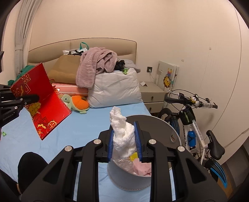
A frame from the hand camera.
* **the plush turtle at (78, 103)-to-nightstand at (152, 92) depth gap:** 56cm
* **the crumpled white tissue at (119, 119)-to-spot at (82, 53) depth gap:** 76cm
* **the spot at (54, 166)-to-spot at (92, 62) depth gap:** 67cm
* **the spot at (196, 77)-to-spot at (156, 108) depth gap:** 55cm
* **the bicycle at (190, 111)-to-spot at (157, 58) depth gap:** 72cm
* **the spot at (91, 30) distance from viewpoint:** 96cm
